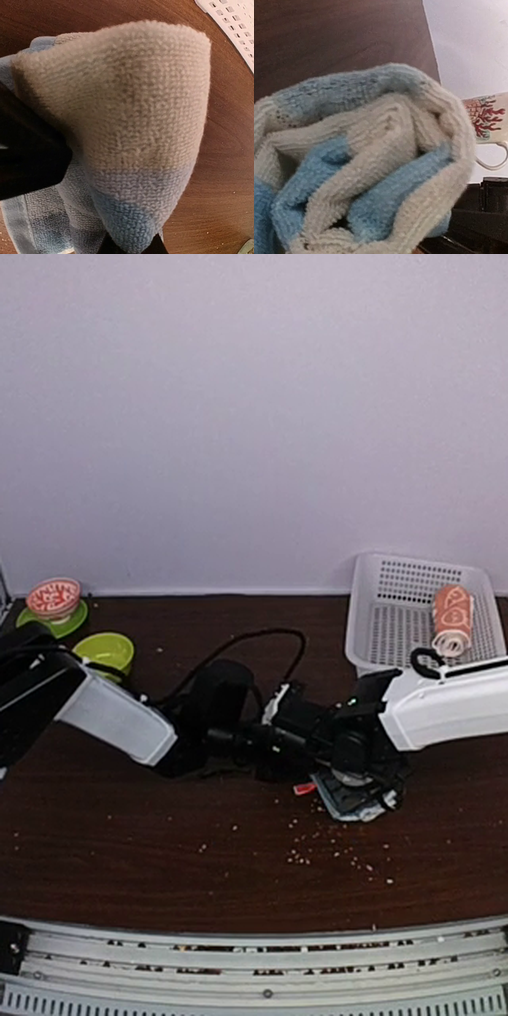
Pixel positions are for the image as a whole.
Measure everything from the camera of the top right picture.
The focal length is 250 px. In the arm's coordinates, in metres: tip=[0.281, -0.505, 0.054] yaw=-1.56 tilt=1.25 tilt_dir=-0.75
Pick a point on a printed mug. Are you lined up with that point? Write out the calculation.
Printed mug: at (492, 120)
Where the gripper would land if it went straight down: (298, 235)
Offset right in the image ≈ 0.313 m
Offset up in the image ≈ 0.141 m
Image right, in the arm's axes = (cos(yaw), sin(yaw)) = (cos(-1.56), sin(-1.56)) = (0.011, -1.000)
Image up, in the arm's axes = (-sin(yaw), cos(yaw)) = (1.000, 0.011)
Move = offset right × image right + offset up × image up = 0.313 × (0.011, -1.000) + 0.141 × (1.000, 0.011) = (0.144, -0.311) m
New position = tip + move = (0.281, -0.505) + (0.144, -0.311) = (0.425, -0.816) m
Length of the move = √(0.144² + (-0.311)²) = 0.343 m
Lined up (within 0.02 m)? 0.343 ≥ 0.02, so no
